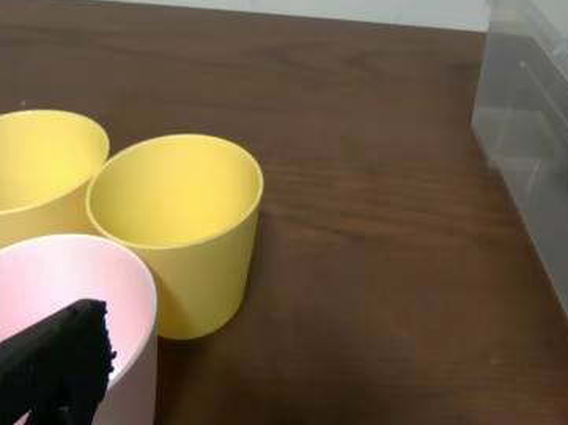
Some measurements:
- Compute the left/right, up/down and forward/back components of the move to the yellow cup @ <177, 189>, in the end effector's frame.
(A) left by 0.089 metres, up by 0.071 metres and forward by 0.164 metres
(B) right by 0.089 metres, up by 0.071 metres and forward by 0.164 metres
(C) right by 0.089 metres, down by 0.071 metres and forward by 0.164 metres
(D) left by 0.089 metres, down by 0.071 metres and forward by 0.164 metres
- D
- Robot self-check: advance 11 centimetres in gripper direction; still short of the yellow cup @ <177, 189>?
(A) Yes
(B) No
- A
